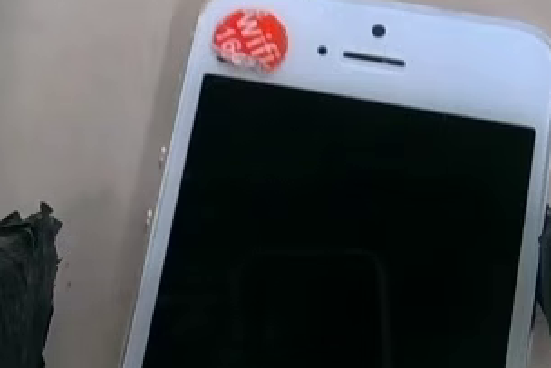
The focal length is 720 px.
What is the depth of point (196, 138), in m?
0.107
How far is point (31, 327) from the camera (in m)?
0.092
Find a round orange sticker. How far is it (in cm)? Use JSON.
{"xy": [252, 38], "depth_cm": 11.0}
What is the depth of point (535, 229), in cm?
10.0
